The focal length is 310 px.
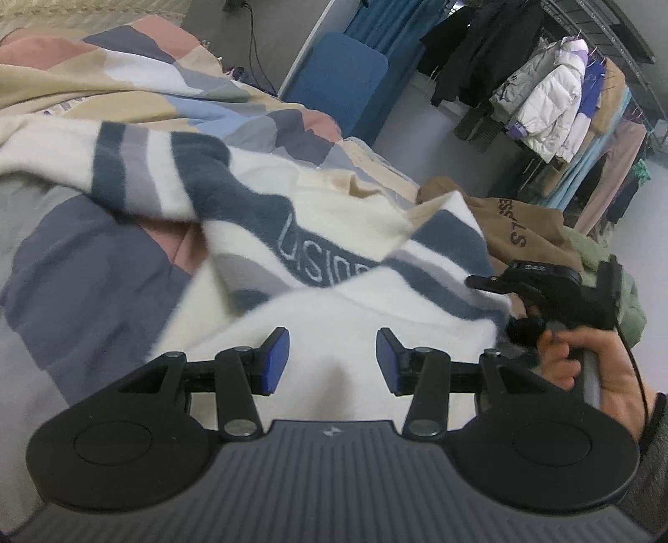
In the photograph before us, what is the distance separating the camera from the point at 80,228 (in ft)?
0.610

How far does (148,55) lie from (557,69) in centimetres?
172.7

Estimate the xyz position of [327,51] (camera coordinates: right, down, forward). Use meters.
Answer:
(-0.030, -1.071, 1.311)

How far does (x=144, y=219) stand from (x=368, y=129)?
2283 mm

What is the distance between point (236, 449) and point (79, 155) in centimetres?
33.0

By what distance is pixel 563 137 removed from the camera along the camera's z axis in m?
1.147

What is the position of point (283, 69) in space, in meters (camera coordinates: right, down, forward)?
(-0.259, -0.995, 1.368)

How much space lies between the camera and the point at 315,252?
0.351m

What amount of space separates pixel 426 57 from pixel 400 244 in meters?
2.048

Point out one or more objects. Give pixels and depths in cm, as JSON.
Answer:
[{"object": "patchwork bedspread", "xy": [138, 79], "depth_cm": 37.4}, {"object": "striped sweater", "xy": [267, 234], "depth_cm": 29.4}, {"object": "tan garment", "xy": [522, 234], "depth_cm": 60.2}]

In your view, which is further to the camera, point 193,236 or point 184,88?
point 184,88

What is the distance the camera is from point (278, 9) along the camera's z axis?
1165mm

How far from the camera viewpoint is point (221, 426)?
0.202ft

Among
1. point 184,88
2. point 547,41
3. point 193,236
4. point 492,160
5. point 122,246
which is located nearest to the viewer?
point 122,246

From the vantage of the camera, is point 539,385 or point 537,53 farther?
point 537,53

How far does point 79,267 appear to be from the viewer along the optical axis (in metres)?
0.170

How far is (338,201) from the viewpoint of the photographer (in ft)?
1.437

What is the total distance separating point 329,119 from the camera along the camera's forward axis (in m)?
0.864
